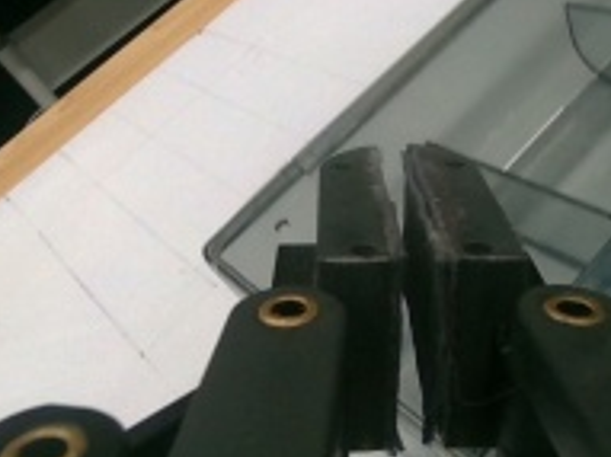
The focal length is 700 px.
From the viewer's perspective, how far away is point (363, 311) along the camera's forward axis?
0.294 ft

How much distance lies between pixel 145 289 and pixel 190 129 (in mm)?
84

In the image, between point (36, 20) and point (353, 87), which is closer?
point (353, 87)

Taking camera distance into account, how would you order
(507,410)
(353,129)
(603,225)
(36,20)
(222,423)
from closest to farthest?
(222,423) → (507,410) → (603,225) → (353,129) → (36,20)

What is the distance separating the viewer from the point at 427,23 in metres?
0.264

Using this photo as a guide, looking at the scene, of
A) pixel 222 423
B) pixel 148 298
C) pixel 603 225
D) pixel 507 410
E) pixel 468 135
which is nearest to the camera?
pixel 222 423

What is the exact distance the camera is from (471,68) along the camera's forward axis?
0.587 feet

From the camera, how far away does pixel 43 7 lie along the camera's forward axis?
150.9 cm

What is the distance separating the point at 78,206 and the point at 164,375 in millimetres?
113

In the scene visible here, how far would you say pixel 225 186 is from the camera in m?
0.252

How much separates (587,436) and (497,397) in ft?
0.099

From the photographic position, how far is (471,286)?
0.085m

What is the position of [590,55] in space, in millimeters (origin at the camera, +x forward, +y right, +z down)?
(196, 82, -50)

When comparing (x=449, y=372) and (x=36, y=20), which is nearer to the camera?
(x=449, y=372)

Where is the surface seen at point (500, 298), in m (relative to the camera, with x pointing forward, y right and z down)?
(0.085, 0.025, 0.009)

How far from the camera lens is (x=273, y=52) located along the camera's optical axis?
303 mm

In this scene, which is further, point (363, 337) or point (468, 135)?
point (468, 135)

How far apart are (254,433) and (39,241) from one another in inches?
9.73

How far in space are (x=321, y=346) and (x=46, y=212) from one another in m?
0.251

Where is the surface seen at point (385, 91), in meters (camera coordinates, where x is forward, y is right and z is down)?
(0.167, 0.019, -0.033)

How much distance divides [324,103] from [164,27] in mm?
202

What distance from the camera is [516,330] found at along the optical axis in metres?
0.077

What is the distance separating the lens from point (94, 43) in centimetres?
159.4
